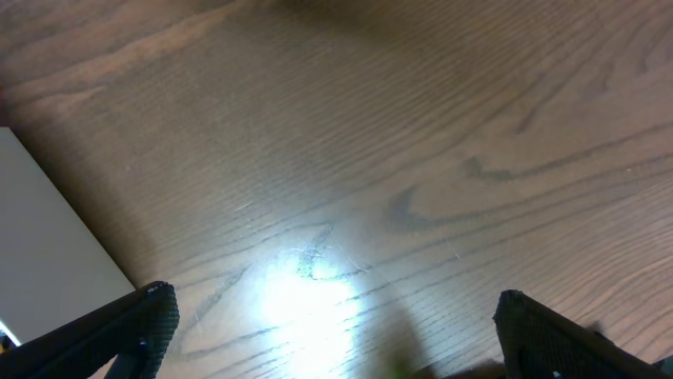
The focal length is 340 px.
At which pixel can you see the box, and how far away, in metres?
(43, 232), 0.249 metres

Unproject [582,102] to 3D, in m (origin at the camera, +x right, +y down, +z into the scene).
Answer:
(0.210, -0.072, 0.285)

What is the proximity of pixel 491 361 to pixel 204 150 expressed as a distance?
327 mm

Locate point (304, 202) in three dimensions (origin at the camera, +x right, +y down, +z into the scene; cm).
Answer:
(-2.4, 1.2, 28.9)

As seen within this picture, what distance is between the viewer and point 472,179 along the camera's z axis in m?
0.292

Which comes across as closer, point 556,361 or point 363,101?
point 556,361

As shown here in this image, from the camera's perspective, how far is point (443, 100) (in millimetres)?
279

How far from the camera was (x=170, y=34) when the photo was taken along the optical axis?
0.855 feet

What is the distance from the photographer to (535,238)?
304mm

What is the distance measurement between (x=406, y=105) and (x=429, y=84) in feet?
0.082

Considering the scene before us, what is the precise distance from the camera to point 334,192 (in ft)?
0.945

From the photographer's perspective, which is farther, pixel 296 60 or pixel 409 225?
pixel 409 225

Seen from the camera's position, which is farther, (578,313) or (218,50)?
(578,313)

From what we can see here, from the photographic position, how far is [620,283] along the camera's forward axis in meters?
0.317

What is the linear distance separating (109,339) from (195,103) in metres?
0.232

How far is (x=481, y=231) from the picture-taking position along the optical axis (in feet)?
0.986

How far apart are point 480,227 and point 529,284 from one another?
7.5 centimetres

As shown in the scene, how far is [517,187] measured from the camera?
0.968 feet
